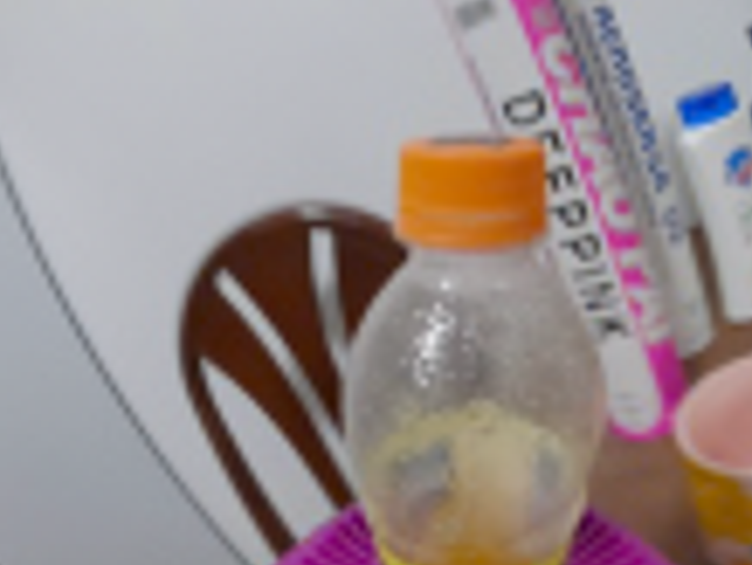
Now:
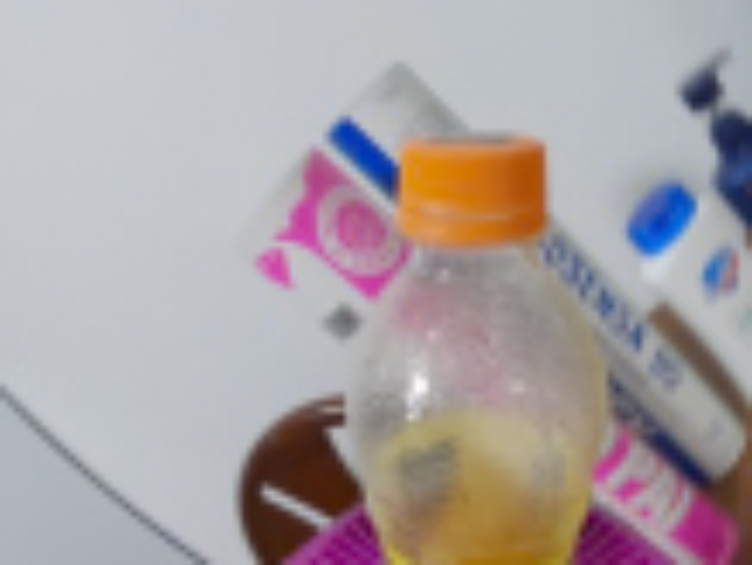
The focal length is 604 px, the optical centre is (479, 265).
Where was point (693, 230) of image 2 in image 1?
[729, 122]
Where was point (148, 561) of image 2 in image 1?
[53, 346]
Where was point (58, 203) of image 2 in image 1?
out of view
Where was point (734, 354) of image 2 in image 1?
[728, 245]
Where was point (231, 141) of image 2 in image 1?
out of view
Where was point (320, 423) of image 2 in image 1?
[310, 223]
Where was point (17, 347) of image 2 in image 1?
[27, 88]
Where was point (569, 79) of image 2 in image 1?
[647, 17]
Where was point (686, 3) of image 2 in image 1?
out of view
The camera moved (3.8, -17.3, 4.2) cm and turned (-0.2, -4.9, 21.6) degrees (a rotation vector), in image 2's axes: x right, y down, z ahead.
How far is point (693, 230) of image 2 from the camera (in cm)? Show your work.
In image 1: (729, 122)
Lens distortion: too large to triangulate
Depth by eye ≈ 39.9 cm
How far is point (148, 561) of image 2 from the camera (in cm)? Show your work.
In image 1: (53, 346)
Lens distortion: too large to triangulate
Depth by eye ≈ 100.8 cm
